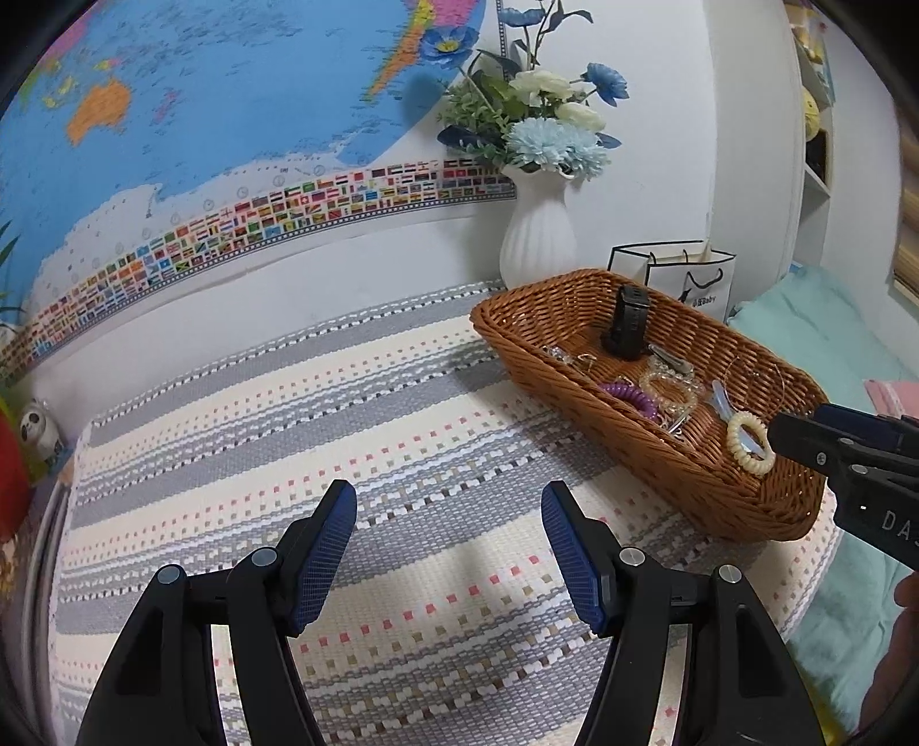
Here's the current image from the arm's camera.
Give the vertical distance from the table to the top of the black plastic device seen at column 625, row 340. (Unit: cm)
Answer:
7.9
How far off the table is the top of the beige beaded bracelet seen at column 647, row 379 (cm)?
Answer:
2.9
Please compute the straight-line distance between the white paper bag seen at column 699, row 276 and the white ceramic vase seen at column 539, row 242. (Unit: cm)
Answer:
36.1
